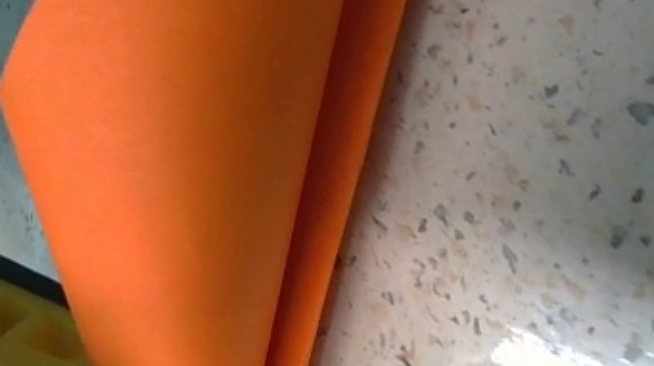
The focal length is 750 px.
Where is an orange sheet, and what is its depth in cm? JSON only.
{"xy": [194, 73], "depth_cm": 10.3}
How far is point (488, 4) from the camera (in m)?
0.119
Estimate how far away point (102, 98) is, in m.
0.103
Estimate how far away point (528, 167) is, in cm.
11.7
